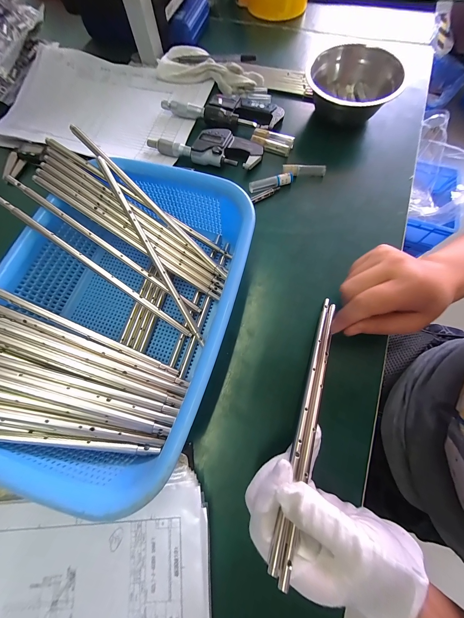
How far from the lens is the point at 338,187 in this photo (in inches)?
12.77

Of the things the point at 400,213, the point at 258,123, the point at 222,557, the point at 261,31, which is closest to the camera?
the point at 222,557

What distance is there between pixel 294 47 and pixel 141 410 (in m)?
0.64

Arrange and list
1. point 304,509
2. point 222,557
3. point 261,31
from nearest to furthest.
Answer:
point 304,509
point 222,557
point 261,31

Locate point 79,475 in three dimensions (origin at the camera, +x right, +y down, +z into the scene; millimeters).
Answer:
(-116, 127, 176)

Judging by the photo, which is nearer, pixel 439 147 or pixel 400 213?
pixel 400 213

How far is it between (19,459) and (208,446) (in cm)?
14.6

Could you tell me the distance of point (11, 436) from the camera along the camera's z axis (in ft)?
0.58

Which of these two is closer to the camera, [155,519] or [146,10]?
[155,519]

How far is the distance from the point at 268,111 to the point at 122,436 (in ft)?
1.48

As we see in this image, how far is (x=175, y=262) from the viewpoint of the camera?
0.819 feet

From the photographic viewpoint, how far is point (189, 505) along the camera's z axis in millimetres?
199

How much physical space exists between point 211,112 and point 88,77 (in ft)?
0.76

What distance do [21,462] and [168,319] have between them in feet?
0.50

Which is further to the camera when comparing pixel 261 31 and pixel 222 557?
pixel 261 31

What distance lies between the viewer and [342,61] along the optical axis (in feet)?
1.10

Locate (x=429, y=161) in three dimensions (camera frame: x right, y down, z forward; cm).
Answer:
(68.9, -51.5, 81.2)

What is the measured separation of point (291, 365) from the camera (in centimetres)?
24.0

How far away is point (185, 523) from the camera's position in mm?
195

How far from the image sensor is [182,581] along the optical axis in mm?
184

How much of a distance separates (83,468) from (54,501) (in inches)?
1.21

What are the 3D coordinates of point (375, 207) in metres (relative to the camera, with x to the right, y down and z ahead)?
(0.189, -0.134, 0.306)

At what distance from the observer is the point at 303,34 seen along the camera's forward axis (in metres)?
0.41
